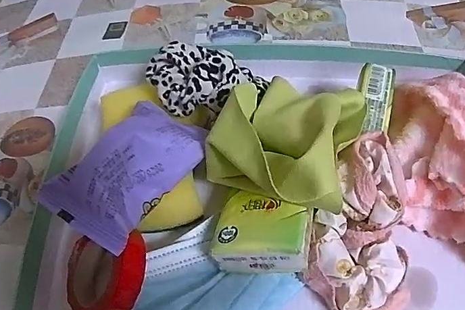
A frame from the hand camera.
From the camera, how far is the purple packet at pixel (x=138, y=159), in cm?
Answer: The purple packet at pixel (x=138, y=159) sits about 20.0 centimetres away.
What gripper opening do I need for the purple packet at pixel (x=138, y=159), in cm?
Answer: That'd be about 4.2 centimetres.
